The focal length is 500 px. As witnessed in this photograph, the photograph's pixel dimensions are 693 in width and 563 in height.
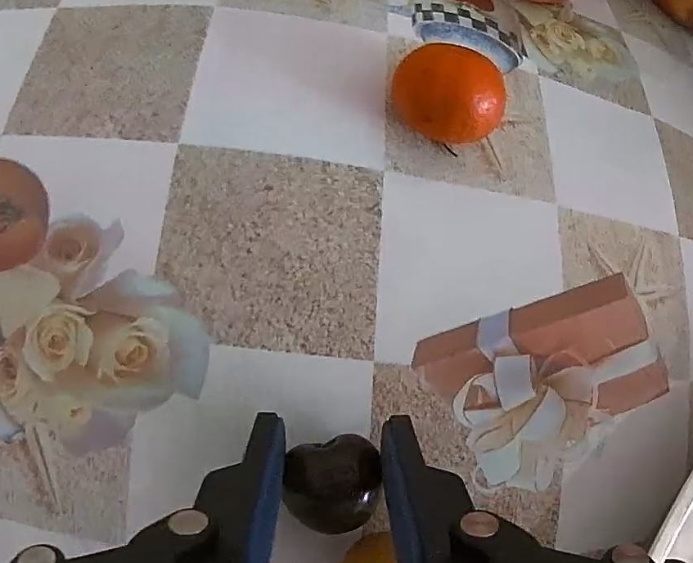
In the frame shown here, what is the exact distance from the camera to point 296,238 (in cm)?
15.1

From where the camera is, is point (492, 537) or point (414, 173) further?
point (414, 173)

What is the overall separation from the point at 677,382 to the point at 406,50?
0.552 feet

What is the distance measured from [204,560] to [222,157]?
11.9cm

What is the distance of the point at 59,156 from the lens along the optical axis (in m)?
0.143

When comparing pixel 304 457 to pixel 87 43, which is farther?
pixel 87 43

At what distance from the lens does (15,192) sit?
0.449 feet

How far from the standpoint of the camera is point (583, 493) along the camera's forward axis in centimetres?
14.7

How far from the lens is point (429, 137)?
0.523ft

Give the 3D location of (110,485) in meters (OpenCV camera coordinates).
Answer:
(-0.066, 0.057, 0.121)

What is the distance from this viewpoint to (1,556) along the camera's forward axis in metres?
0.107

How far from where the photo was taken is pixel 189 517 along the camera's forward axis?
7.7 cm

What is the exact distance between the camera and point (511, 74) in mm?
187

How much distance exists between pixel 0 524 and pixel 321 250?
131mm

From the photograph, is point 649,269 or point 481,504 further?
point 649,269

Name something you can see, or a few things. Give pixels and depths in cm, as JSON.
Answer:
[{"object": "counter", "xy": [269, 243], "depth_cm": 14.9}, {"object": "dark plum", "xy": [331, 483], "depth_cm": 11.6}]

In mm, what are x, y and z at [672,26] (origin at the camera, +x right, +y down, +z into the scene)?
(211, -165, 243)

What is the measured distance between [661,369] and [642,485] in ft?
0.148
